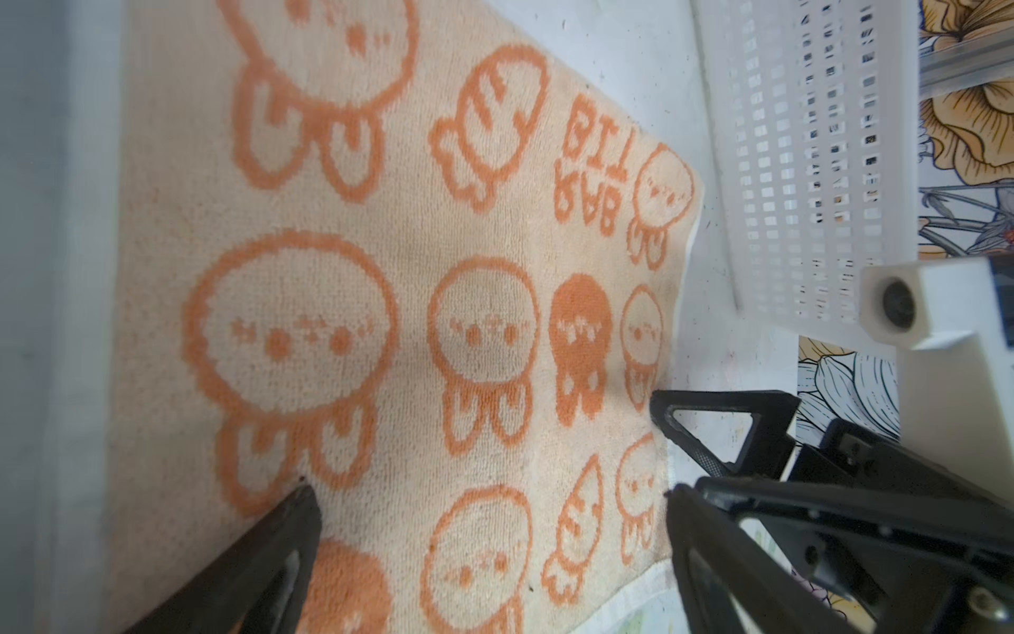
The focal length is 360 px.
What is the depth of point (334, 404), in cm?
10.2
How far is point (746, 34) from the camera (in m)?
0.238
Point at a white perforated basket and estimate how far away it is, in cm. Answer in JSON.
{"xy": [811, 67], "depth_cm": 21.7}
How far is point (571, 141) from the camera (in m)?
0.169
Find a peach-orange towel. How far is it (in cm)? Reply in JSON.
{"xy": [406, 225], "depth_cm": 11.6}
